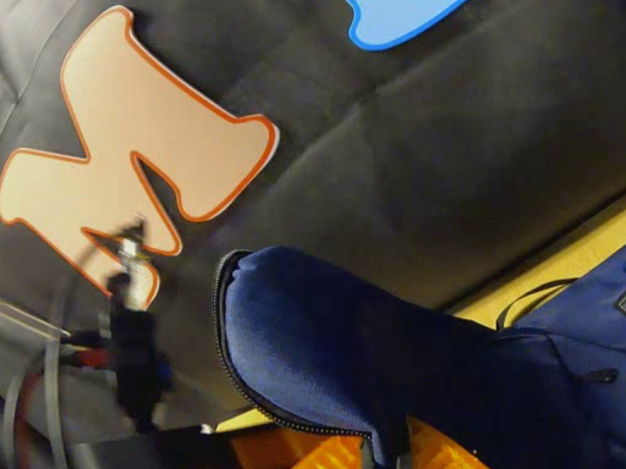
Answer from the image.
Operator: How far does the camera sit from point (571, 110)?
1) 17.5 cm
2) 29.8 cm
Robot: 2
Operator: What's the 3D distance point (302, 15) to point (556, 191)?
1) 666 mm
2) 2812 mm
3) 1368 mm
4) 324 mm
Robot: 4
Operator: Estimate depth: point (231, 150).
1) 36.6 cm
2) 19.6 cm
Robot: 1
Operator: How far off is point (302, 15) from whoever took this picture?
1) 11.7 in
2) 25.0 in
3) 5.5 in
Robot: 1
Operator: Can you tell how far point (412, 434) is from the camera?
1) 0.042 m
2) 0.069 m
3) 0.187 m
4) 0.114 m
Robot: 4
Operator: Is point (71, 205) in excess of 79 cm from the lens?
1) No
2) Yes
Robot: 1
